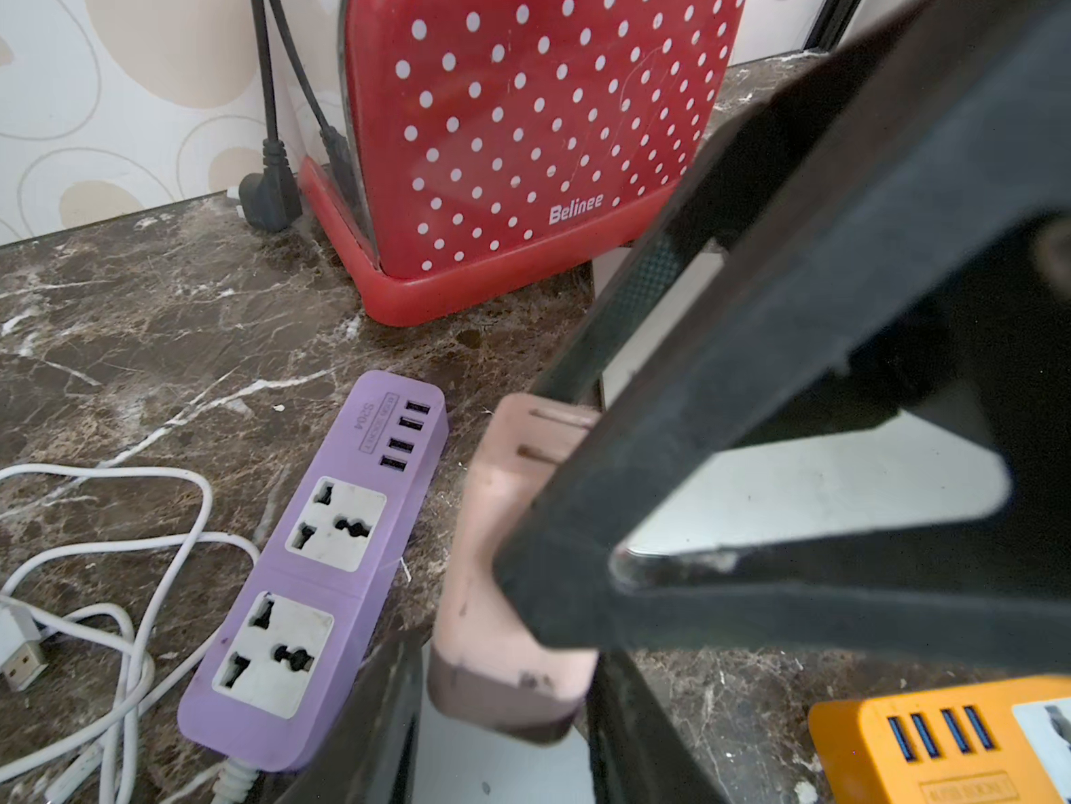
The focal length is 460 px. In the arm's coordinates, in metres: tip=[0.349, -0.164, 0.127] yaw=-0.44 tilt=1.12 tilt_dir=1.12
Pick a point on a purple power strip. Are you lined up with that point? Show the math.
Purple power strip: at (322, 570)
Going straight down, the gripper lands at: (500, 653)
Error right in the picture ≈ -0.071 m
Error up in the picture ≈ 0.043 m
Picture right, in the arm's axes = (cos(yaw), sin(yaw)) = (cos(-0.44), sin(-0.44)) = (0.905, -0.426)
Picture up, in the arm's axes = (-sin(yaw), cos(yaw)) = (0.426, 0.905)
Move = error right × picture right + error up × picture up = -0.071 × (0.905, -0.426) + 0.043 × (0.426, 0.905) = (-0.046, 0.069) m
Goal = tip + move = (0.349, -0.164) + (-0.046, 0.069) = (0.303, -0.095) m
Distance to move = √((-0.046)² + 0.069²) = 0.083 m
Lined up (within 0.02 m)? 0.083 ≥ 0.02, so no
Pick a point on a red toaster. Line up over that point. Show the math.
Red toaster: at (526, 102)
Going straight down, the gripper lands at: (500, 653)
Error right in the picture ≈ 0.012 m
Error up in the picture ≈ 0.228 m
Picture right, in the arm's axes = (cos(yaw), sin(yaw)) = (cos(-0.44), sin(-0.44)) = (0.905, -0.426)
Picture up, in the arm's axes = (-sin(yaw), cos(yaw)) = (0.426, 0.905)
Move = error right × picture right + error up × picture up = 0.012 × (0.905, -0.426) + 0.228 × (0.426, 0.905) = (0.108, 0.201) m
Goal = tip + move = (0.349, -0.164) + (0.108, 0.201) = (0.457, 0.037) m
Distance to move = √(0.108² + 0.201²) = 0.228 m
Lined up before the move (within 0.02 m)? 0.228 ≥ 0.02, so no
